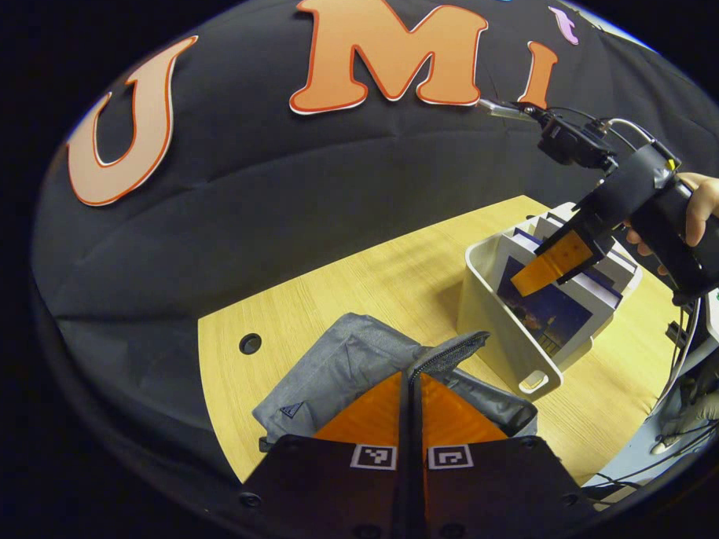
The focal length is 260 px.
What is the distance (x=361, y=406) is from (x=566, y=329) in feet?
0.88

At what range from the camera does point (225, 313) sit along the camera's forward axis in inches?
21.80

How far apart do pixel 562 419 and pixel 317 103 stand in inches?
27.76

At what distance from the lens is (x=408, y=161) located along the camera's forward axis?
0.47 meters

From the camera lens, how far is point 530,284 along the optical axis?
221 millimetres

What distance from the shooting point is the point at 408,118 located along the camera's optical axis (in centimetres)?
38.4

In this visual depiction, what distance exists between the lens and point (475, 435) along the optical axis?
0.07m

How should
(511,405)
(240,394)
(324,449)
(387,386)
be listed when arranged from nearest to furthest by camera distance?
(324,449)
(387,386)
(511,405)
(240,394)

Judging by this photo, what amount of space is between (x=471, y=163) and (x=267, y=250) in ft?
1.76

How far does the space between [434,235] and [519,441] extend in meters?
0.63

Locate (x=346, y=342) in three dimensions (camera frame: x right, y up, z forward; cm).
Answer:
(-2.7, -14.6, 43.1)

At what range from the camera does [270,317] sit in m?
0.53

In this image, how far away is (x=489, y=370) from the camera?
0.36 meters

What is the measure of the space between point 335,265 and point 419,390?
515mm

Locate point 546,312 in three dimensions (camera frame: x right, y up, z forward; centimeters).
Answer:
(22.5, -5.9, 24.0)

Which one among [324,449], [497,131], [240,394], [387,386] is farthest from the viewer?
[497,131]

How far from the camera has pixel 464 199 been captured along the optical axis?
63.7 centimetres

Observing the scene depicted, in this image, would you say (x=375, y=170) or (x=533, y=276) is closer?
(x=533, y=276)

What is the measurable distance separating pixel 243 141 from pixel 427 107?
13.22 inches

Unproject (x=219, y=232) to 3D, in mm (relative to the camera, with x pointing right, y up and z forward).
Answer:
(-267, 79, 419)

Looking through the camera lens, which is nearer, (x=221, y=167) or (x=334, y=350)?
(x=221, y=167)

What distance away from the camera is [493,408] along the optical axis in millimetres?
271
